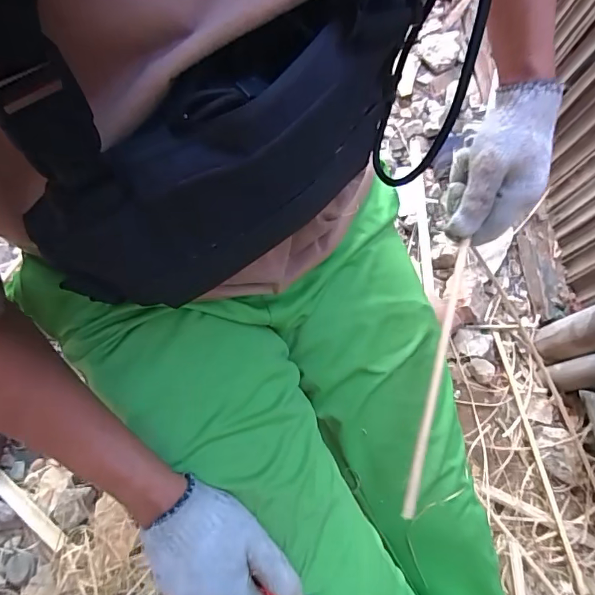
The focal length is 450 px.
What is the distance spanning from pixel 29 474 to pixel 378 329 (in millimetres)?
572

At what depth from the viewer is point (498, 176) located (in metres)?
0.455

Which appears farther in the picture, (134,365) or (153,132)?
(134,365)

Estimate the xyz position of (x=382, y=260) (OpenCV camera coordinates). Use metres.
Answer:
(0.090, -0.036, 0.499)

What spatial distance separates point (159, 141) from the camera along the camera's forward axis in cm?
22.3

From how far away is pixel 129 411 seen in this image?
1.265ft

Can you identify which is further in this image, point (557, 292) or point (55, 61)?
point (557, 292)

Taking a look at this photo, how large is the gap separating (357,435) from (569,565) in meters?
0.513

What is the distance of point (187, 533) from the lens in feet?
1.146

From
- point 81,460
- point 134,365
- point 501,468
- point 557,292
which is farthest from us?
point 557,292

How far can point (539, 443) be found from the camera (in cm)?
77.4

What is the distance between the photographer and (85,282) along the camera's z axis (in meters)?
0.257

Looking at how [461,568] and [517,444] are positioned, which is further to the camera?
[517,444]

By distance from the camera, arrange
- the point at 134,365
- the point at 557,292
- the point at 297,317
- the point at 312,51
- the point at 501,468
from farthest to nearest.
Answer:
the point at 557,292 > the point at 501,468 > the point at 297,317 > the point at 134,365 > the point at 312,51

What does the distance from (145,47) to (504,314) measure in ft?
2.631

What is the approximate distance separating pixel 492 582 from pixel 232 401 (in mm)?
381

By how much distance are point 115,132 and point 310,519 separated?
0.352m

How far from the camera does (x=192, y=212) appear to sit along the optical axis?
242 mm

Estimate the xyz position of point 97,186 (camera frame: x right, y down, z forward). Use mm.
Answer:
(-91, -48, 202)

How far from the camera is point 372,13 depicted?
0.719 ft

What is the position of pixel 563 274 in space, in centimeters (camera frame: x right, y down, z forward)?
(48.4, -3.2, 85.9)

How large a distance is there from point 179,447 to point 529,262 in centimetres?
76.0

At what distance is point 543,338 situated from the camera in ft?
2.680
